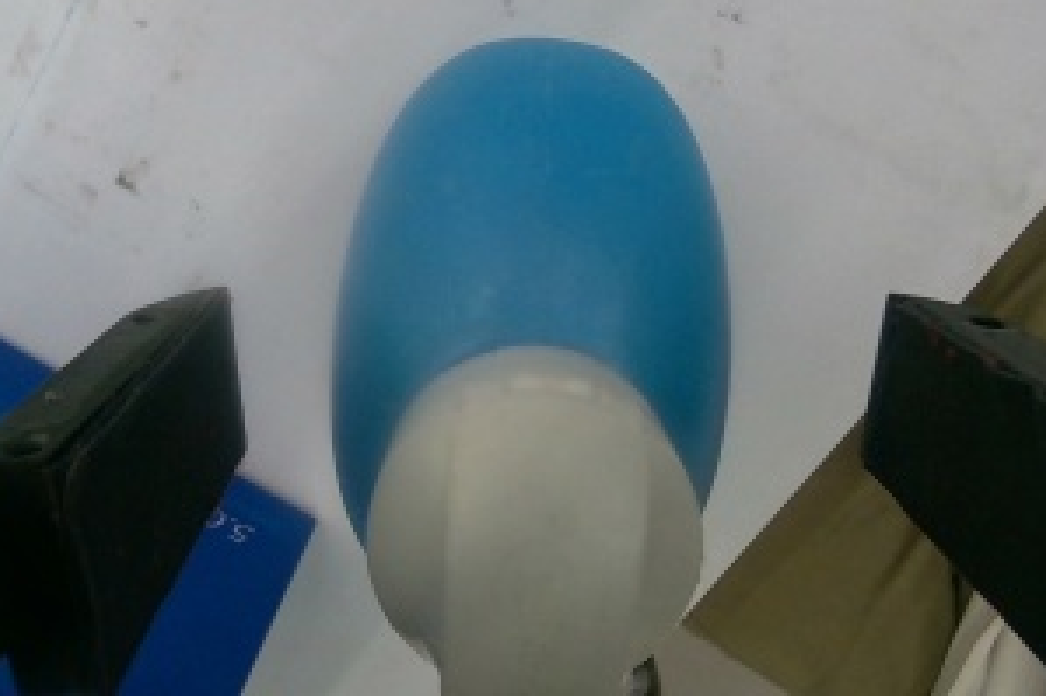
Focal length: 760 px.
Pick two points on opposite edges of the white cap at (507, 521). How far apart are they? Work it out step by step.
Physical span ≈ 3.1 cm
Opposite edges: (369, 521), (697, 521)
Span in pixels = 697 - 369 = 328 px
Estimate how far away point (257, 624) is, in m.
0.224
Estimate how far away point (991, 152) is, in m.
0.242
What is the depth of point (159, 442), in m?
0.079
